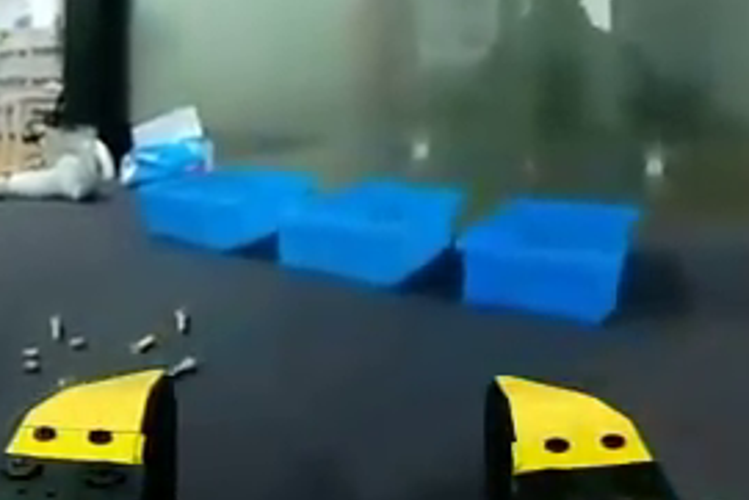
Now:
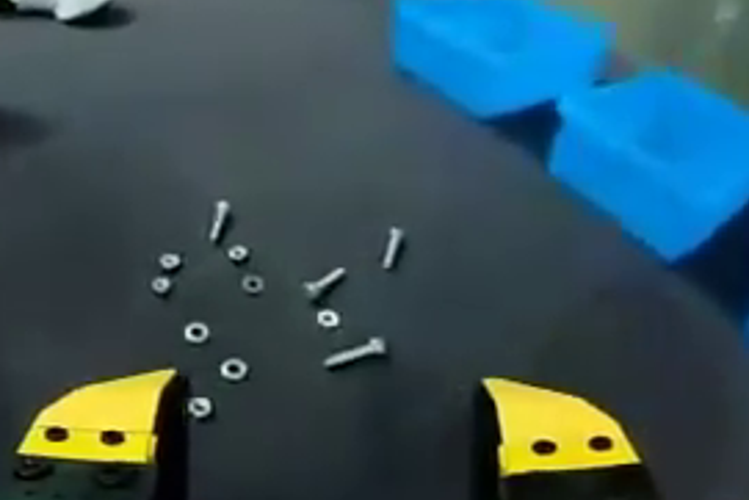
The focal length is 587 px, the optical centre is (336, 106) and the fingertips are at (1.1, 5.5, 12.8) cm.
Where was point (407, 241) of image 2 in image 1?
[190, 317]
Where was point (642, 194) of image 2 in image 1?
[361, 250]
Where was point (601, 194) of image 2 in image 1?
[325, 263]
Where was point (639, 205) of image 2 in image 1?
[359, 259]
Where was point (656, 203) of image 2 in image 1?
[373, 252]
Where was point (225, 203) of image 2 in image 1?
[57, 317]
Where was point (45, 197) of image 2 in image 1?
out of view
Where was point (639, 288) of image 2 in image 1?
[373, 305]
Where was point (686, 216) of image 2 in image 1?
[400, 252]
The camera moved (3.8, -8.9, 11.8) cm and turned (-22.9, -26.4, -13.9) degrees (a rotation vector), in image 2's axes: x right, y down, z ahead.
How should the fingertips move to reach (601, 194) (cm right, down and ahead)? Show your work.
In image 1: (325, 263)
Lens distortion: large, but it mostly cancels out here
Corrected for the turn = (325, 263) rotated by (22.9, 26.4, 13.9) degrees = (599, 53)
Parallax in y = 53 − 194 = -141 px
Pixels from centre = 53 − 106 = -53 px
Depth = (focal length × move down − pixels from centre × move ahead) ÷ parallax = (587 × (-8.9) − (-53) × 11.8) ÷ (-141) = (-5224.3 − (-625.4)) ÷ (-141) = -4598.9 ÷ (-141) = 32.6 cm
Right of the camera ≈ 16.0 cm
Down from the camera ≈ 5.3 cm
Offset = (right, down, depth) − fingertips = (16.0, 5.3, 32.6) − (1.1, 5.5, 12.8) = (14.9, -0.2, 19.8) cm
Between the fingers? no
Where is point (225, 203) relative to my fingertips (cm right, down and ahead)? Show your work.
In image 1: (57, 317)
Lens distortion: too large to triangulate
Estimated depth ≈ 29.0 cm
Right of the camera ≈ -5.6 cm
Down from the camera ≈ 4.9 cm
Offset = (right, down, depth) − fingertips = (-5.6, 4.9, 29.0) − (1.1, 5.5, 12.8) = (-6.7, -0.6, 16.2) cm
Between the fingers? no
